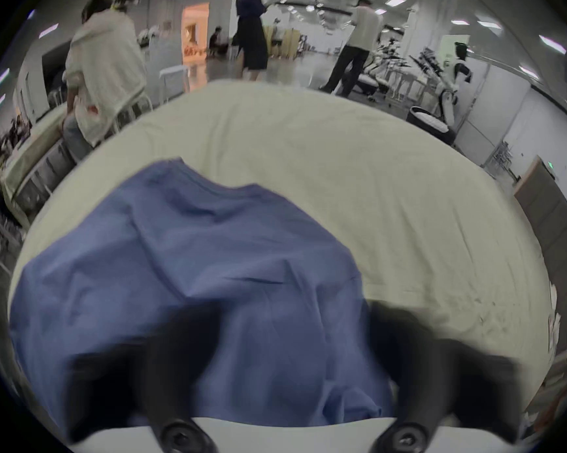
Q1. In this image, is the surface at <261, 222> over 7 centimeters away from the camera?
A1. Yes.

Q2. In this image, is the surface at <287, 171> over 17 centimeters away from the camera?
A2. Yes.

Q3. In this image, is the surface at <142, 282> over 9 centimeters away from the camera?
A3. Yes.

